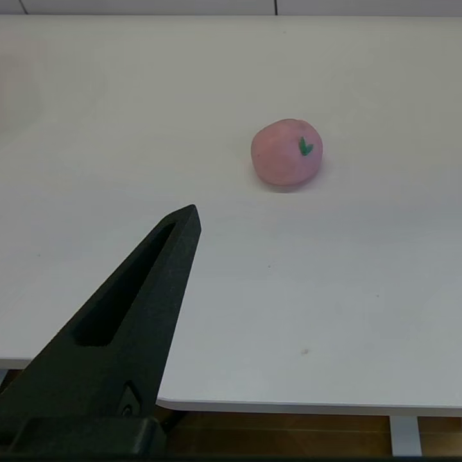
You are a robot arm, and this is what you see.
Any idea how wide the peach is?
63 millimetres
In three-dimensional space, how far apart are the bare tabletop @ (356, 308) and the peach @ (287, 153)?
138 millimetres
